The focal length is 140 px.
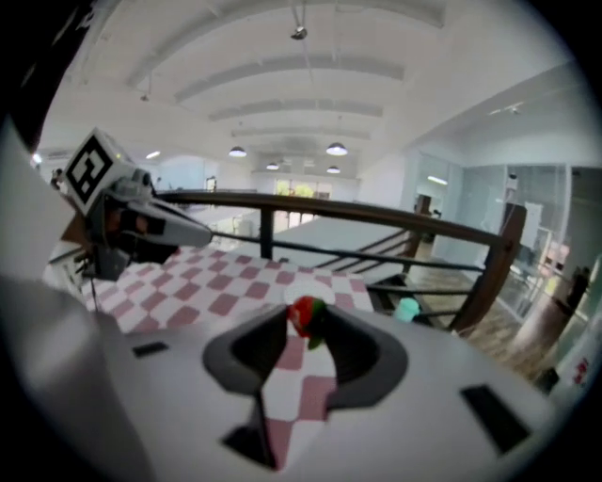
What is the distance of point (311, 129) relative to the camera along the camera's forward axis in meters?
4.235

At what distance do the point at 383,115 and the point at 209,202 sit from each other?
14.797 feet

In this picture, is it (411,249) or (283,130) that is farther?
(283,130)

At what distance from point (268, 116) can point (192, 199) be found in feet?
15.634

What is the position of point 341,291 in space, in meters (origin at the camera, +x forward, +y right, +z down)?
(0.463, 0.133, 0.188)

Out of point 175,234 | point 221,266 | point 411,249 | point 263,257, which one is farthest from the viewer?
point 411,249

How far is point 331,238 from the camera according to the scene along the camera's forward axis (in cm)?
212.9

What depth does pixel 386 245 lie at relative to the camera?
196.7 cm

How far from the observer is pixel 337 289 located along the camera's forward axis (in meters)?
0.472

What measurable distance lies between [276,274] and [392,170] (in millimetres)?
3662

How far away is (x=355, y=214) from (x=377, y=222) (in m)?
0.104

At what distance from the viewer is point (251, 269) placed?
56.4cm

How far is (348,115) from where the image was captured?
3153 mm

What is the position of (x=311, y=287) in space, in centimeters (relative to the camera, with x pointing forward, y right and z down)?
(46.3, 2.8, 17.1)

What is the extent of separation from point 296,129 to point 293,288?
5586 mm

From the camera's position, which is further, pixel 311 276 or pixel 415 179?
pixel 415 179

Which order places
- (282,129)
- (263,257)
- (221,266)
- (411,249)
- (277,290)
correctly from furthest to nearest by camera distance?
1. (282,129)
2. (411,249)
3. (263,257)
4. (221,266)
5. (277,290)

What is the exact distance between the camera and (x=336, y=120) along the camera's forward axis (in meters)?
3.556

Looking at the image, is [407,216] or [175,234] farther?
[407,216]

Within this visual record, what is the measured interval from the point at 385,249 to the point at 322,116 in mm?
4104

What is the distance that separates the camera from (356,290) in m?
0.468

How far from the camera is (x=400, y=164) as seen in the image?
2507 mm

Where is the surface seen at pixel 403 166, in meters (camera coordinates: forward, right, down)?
(2.368, 2.070, -1.467)
